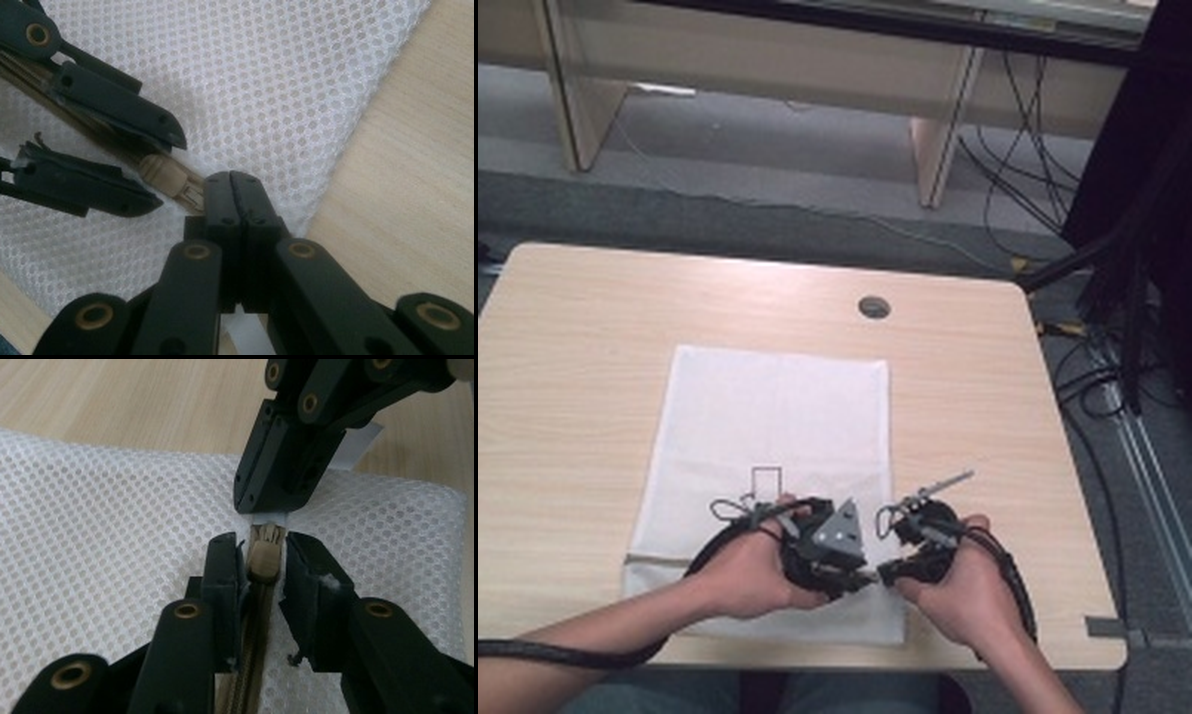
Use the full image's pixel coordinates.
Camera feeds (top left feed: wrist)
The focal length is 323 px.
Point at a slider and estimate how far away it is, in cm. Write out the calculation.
Location: (172, 177)
Edge pixels: (166, 194), (183, 166)
Span in pixels = √((183 - 166)² + (194 - 166)²) = 33 px
Real span ≈ 1.0 cm
Depth = focal length · real span / span in pixels = 323 · 1.0 / 33 = 9.8 cm
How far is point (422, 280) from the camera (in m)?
0.11
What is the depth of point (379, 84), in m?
0.11
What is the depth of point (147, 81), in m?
0.13
